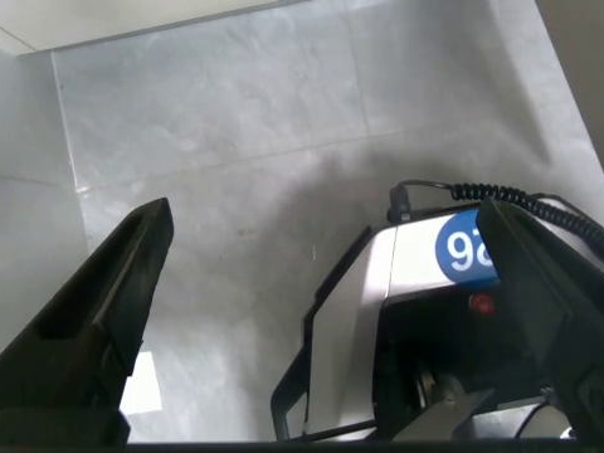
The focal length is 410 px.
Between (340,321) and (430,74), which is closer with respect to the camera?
(340,321)

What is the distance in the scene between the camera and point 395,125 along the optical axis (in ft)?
2.518

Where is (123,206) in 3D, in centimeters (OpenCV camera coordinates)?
(-33.7, -3.7, 77.3)

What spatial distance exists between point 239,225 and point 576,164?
2.110ft

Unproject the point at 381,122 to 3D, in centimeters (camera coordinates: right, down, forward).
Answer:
(14.8, -19.2, 76.8)

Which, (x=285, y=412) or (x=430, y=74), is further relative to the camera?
(x=430, y=74)

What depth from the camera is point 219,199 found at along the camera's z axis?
30.53 inches

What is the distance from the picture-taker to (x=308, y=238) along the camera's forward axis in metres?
0.772

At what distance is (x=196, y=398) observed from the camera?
0.786 m

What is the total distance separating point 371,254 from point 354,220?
25.8 cm

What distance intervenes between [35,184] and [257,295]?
1.385 feet

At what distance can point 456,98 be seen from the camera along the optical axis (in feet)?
2.518

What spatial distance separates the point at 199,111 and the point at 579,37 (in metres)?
0.636

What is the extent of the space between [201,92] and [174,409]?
1.998 feet

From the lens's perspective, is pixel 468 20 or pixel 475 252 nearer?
pixel 475 252

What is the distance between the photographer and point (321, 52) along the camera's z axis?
2.510 feet

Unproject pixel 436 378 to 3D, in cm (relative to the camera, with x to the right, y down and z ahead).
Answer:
(17.0, 19.3, 52.2)

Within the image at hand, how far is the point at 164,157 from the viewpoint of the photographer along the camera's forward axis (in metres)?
0.781

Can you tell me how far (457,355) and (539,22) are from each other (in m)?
0.637

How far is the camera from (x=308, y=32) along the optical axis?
0.764m

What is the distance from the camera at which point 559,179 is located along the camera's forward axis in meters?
0.774
